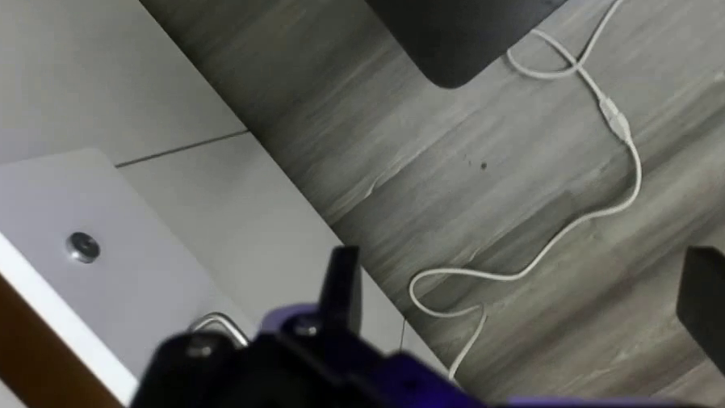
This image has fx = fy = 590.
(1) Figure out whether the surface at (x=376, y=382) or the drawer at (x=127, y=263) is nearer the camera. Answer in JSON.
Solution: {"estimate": "surface at (x=376, y=382)"}
